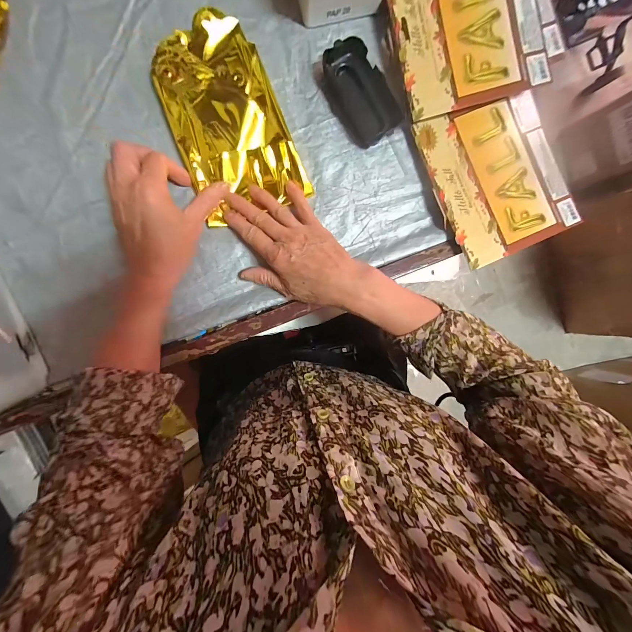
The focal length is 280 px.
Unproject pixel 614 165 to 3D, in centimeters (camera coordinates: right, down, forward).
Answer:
(108.5, -55.0, 101.7)

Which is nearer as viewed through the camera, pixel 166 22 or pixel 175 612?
pixel 175 612

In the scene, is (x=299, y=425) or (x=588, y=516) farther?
(x=299, y=425)

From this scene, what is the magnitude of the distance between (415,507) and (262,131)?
0.392 m

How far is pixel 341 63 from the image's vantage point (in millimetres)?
326

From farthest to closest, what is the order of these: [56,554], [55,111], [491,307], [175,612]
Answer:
[491,307] → [55,111] → [56,554] → [175,612]

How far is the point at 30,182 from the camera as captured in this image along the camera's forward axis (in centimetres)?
31.3

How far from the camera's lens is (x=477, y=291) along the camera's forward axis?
3.888ft

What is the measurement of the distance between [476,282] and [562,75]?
0.972 meters

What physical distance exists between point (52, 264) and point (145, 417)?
0.700 feet

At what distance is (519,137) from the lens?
35.2cm

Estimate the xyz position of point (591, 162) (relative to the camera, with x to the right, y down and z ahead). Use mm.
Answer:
(1098, -616, 1117)

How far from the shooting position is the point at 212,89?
0.315 meters

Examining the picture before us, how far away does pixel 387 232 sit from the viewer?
0.358 m

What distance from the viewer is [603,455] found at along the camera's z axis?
214mm

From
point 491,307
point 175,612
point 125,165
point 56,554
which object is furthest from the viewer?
point 491,307

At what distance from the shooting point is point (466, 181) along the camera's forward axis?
347 millimetres

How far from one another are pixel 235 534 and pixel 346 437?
10.5cm

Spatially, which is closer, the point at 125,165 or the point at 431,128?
the point at 125,165

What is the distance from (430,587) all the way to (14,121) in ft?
1.824

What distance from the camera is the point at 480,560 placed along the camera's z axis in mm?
161

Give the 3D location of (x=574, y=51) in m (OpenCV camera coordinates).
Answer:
(1.056, -1.083, 1.141)

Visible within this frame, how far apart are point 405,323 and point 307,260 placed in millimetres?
123
